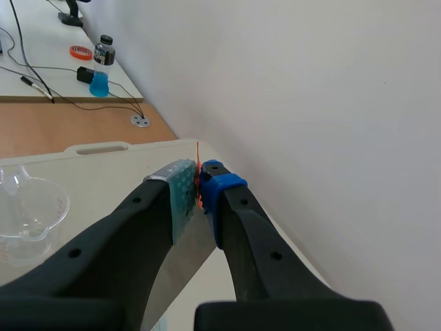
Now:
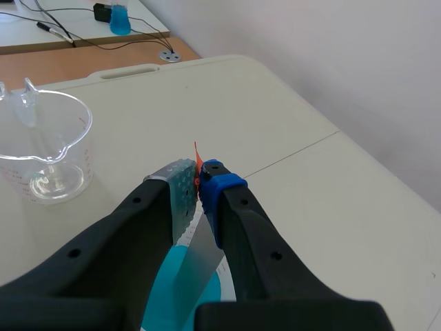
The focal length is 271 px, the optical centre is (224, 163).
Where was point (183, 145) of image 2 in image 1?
hidden
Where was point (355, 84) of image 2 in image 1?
[286, 174]
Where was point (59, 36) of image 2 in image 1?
[40, 92]
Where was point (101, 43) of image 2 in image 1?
[79, 102]
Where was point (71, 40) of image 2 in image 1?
[51, 96]
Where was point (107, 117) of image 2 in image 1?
[77, 190]
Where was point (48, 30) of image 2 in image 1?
[30, 85]
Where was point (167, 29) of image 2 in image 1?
[141, 95]
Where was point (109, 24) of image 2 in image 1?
[89, 85]
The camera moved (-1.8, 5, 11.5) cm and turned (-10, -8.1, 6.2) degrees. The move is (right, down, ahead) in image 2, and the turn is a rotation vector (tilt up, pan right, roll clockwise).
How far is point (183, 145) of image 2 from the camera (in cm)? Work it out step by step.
Same point in image 1: hidden, so can't triangulate
Estimated depth ≈ 37.8 cm
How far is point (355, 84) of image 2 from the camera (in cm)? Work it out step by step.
Same point in image 1: (286, 174)
Lens distortion: small
Corrected for the turn = (286, 174) rotated by (10, 8.1, -6.2) degrees = (327, 117)
Shift in y = 117 - 84 = 33 px
Pixels from centre = 117 - 163 = -46 px
Depth = (focal length * move down - pixels from centre * move ahead) / shift = (271 * 5 - (-46) * 11.5) / 33 = (1355 - (-529)) / 33 = 1884 / 33 = 57.1 cm
